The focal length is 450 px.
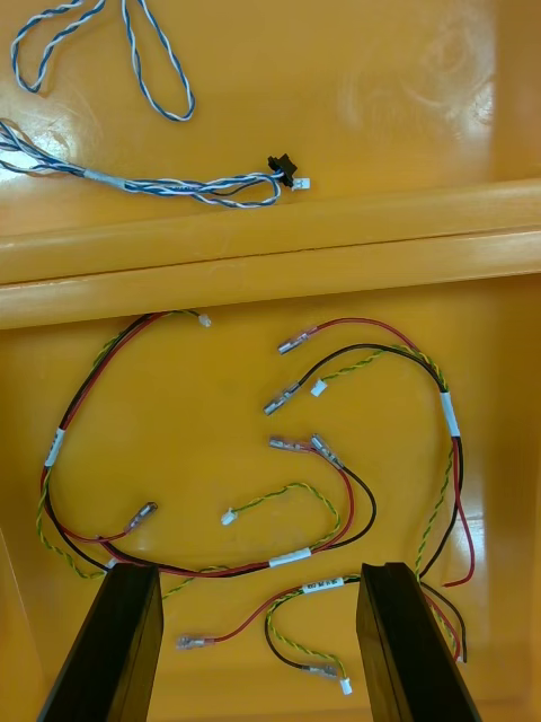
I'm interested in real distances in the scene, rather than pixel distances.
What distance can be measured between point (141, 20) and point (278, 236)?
123 millimetres

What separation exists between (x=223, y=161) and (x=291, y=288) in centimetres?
8.5

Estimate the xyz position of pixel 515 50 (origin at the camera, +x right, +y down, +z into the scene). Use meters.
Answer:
(0.110, -0.134, 0.190)

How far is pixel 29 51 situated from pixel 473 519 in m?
0.317

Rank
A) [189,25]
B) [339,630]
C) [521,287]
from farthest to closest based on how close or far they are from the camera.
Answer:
[339,630] > [521,287] > [189,25]

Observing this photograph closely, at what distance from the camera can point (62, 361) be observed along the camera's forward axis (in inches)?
8.87

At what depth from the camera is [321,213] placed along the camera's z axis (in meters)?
0.147

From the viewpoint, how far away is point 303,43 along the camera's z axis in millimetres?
189

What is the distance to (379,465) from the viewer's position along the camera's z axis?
0.238 meters

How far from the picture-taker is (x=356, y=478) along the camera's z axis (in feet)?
0.788

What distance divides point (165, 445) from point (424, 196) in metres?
0.170

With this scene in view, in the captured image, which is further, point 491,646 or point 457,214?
point 491,646

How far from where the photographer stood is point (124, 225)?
0.491ft

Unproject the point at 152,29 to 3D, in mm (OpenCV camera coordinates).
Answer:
(-46, -141, 187)

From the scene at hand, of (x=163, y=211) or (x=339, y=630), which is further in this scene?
(x=339, y=630)

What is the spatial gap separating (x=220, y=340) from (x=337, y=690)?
9.26 inches

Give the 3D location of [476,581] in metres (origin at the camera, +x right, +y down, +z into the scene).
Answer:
(0.126, 0.129, 0.257)

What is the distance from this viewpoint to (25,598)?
26.2 cm

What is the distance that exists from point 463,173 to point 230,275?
0.128 m

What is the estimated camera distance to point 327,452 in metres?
0.235

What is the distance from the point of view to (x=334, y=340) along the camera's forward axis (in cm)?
22.2

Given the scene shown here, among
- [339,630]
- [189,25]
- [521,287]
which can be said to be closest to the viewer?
[189,25]

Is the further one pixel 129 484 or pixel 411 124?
pixel 129 484
